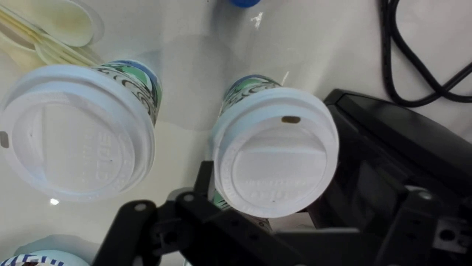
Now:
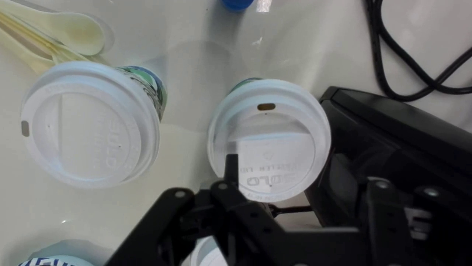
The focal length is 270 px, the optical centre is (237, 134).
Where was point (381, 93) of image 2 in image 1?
[387, 98]
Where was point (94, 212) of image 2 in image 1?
[84, 209]
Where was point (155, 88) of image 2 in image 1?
[149, 89]
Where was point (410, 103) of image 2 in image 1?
[415, 109]
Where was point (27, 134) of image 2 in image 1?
[6, 146]
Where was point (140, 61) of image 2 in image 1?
[133, 54]
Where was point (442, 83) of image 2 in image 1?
[450, 90]
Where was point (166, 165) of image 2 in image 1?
[159, 163]
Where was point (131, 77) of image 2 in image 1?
[123, 80]
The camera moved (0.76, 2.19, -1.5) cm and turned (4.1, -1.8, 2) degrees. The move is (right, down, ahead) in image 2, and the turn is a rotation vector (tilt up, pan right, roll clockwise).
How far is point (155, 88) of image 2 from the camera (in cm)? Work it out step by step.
Match in image 1: (149, 89)
Lens distortion: small
Without the rotation = (149, 89) rotated by (-4.1, 1.8, -2) degrees = (158, 112)
Shift in y = 112 − 88 = 24 px
Pixels from centre = 112 − 134 = -22 px
Depth = (focal length × move down − pixels from centre × move ahead) ÷ shift = (270 × 2.19 − (-22) × (-1.5)) ÷ 24 = (591.3 − 33) ÷ 24 = 558.3 ÷ 24 = 23.3 cm
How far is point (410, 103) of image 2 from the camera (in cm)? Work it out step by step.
Match in image 1: (415, 109)
Lens distortion: small
Without the rotation = (415, 109) rotated by (-4.1, 1.8, -2) degrees = (426, 122)
Shift in y = 122 − 103 = 19 px
Pixels from centre = 122 − 134 = -12 px
Depth = (focal length × move down − pixels from centre × move ahead) ÷ shift = (270 × 2.19 − (-12) × (-1.5)) ÷ 19 = (591.3 − 18) ÷ 19 = 573.3 ÷ 19 = 30.2 cm
